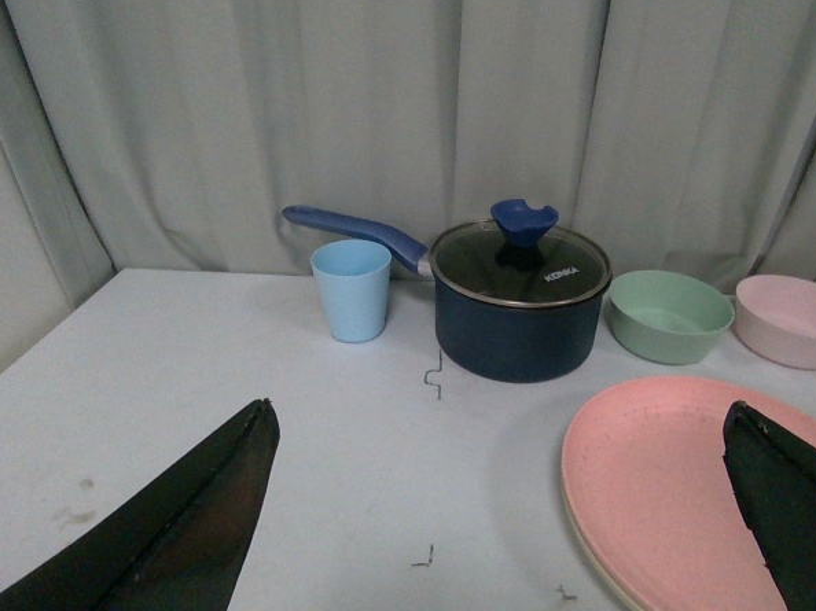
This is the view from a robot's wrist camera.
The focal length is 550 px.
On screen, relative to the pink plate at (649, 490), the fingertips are higher.
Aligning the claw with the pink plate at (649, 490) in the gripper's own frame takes 0.141 meters right and 0.249 meters down.
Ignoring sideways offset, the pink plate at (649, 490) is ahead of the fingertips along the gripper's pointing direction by 0.187 meters.
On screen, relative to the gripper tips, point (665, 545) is lower.
